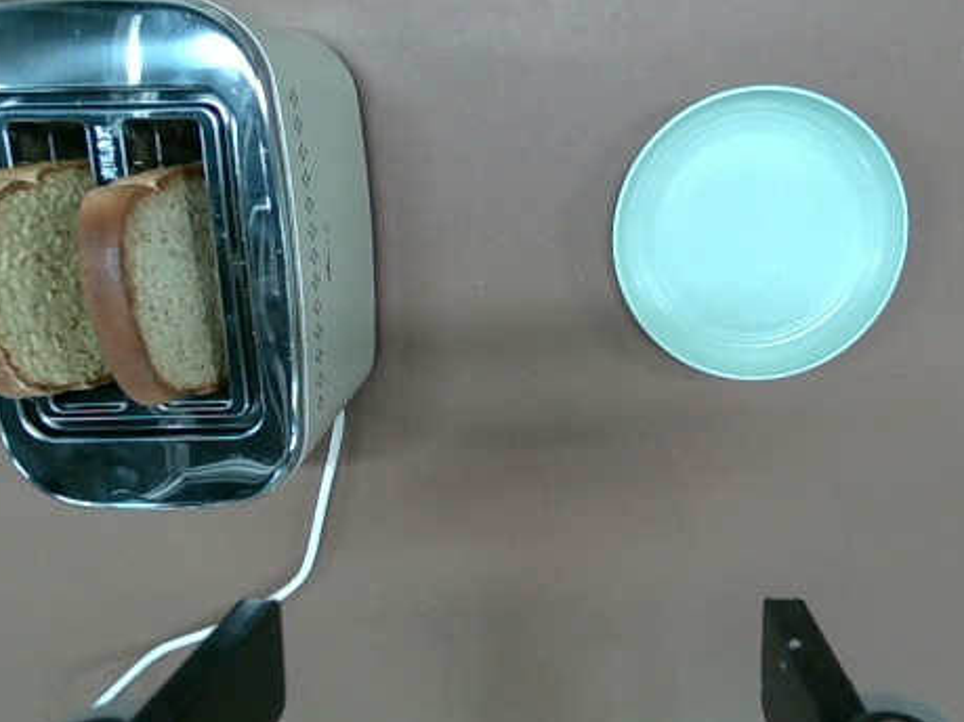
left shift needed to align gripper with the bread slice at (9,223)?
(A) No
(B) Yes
B
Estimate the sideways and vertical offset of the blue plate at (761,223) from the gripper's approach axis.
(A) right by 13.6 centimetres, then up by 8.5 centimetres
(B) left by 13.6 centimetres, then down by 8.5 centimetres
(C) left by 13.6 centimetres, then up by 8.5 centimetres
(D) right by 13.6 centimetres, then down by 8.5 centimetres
A
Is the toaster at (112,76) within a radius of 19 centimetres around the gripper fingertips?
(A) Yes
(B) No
B
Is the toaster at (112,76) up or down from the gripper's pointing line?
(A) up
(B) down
A
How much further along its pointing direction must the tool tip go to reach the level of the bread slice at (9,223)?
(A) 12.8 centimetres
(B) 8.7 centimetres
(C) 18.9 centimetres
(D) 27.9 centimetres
C
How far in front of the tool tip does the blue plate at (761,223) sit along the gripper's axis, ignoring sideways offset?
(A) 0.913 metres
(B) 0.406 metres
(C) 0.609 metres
B
